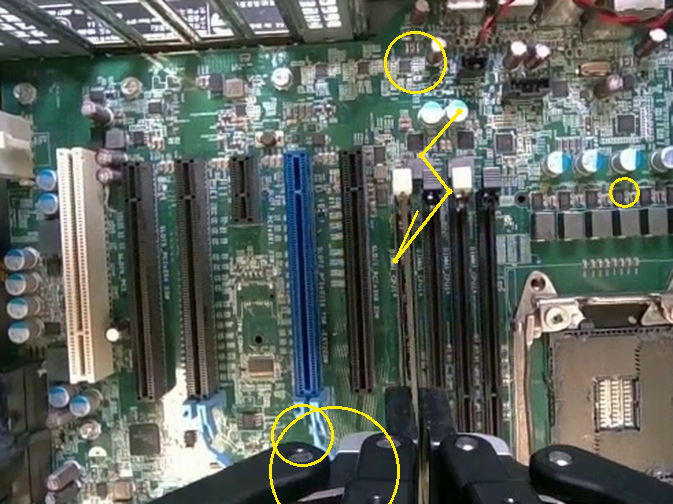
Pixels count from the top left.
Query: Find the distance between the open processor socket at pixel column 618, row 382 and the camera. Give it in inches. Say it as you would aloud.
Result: eight inches
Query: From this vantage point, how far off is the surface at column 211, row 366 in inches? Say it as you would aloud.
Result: eight inches
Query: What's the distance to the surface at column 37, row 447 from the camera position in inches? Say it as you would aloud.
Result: eight inches
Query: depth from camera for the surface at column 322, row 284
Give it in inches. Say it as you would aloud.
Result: eight inches
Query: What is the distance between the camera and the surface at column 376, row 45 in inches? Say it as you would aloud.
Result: eight inches
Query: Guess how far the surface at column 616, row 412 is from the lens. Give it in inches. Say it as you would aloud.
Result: eight inches
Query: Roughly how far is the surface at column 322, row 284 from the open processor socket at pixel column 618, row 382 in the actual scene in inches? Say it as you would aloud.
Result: five inches
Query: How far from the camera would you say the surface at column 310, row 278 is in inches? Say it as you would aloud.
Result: eight inches
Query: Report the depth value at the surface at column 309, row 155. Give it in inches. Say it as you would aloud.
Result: eight inches
